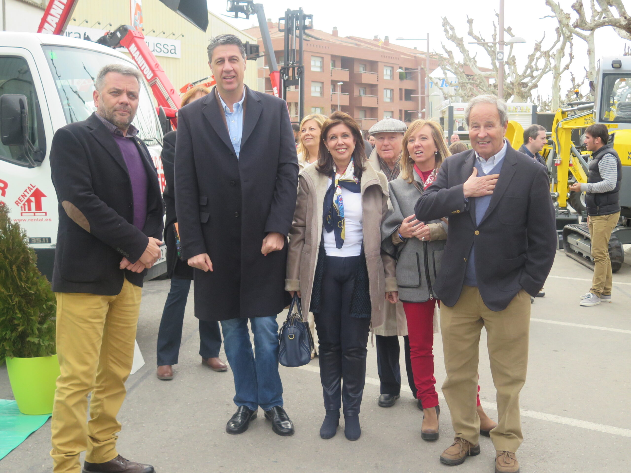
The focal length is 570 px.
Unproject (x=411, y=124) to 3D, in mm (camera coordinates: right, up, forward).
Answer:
(633, 740, 3730)

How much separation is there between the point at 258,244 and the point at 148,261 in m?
0.68

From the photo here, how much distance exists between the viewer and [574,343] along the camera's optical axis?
18.1 ft

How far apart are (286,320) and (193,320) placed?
2.93m

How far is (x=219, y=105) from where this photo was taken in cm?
344

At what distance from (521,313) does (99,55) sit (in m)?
5.05

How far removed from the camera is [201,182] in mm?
3373

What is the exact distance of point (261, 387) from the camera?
3.61 meters

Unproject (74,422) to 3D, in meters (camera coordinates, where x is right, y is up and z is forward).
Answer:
(-1.19, -0.92, 2.79)

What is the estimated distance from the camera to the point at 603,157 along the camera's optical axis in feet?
24.0

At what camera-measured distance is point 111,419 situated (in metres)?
3.03

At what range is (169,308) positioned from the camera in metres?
4.53

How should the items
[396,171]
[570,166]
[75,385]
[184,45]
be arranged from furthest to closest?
[184,45] > [570,166] > [396,171] > [75,385]

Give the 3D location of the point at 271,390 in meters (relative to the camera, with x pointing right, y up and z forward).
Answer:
(-0.28, -0.98, 3.61)

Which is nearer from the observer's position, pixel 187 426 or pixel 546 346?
pixel 187 426

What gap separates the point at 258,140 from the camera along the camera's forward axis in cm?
340

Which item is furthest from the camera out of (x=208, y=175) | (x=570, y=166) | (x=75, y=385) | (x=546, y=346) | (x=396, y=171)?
(x=570, y=166)

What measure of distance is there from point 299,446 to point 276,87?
43.9ft

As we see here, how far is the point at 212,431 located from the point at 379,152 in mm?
2272

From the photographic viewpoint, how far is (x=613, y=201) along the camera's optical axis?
282 inches

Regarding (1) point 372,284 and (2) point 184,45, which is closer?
(1) point 372,284

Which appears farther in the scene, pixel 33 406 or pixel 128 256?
pixel 33 406

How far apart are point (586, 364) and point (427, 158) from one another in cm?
262
